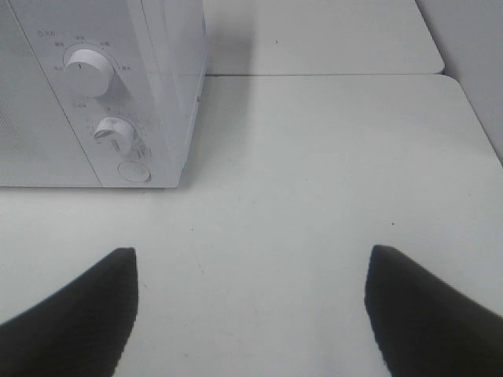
Question: How far to the side of the end effector does the round recessed button at x=131, y=170 lie?
A) left: 0.129 m
B) right: 0.129 m
Answer: A

Question: With 0.7 m more along my pointing direction, would I still be short of the round recessed button at x=131, y=170?
A) No
B) Yes
Answer: A

